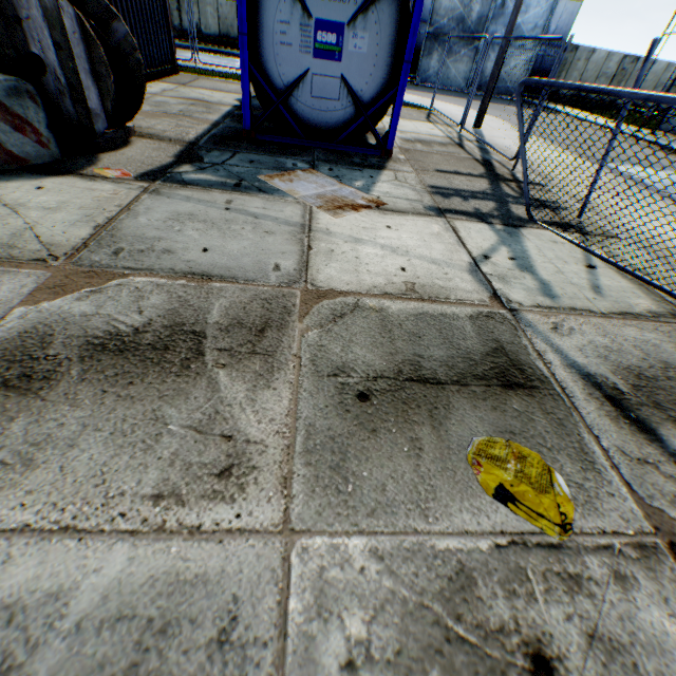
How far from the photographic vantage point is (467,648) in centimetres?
130

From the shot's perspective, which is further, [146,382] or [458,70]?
[458,70]

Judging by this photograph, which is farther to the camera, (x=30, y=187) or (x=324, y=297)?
(x=30, y=187)

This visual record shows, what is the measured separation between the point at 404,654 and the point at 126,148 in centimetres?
661

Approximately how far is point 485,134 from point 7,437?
505 inches

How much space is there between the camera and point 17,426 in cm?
172

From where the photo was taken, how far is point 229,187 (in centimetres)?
451

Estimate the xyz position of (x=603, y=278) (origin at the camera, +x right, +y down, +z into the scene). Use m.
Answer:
(3.08, -0.69, 3.92)

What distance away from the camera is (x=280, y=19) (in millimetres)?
5516

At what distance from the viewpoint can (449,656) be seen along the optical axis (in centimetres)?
128

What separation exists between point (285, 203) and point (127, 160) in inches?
97.3

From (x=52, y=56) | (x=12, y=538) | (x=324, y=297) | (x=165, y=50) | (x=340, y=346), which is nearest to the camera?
(x=12, y=538)

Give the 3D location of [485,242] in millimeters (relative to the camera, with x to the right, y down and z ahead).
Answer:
(1853, -1202, 4250)

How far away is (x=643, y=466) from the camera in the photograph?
80.1 inches

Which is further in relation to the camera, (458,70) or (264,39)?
(458,70)

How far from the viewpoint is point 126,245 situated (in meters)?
3.12

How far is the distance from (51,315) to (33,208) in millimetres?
1908

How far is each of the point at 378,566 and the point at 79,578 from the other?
1.19 meters

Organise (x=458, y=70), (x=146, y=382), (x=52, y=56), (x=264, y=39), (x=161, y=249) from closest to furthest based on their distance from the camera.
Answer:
(x=146, y=382), (x=161, y=249), (x=52, y=56), (x=264, y=39), (x=458, y=70)

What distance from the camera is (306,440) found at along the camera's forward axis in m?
1.87

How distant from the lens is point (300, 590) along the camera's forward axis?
137 cm

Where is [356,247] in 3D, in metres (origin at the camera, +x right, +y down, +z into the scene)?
(0.20, -0.98, 3.68)

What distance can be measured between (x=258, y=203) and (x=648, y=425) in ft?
14.2
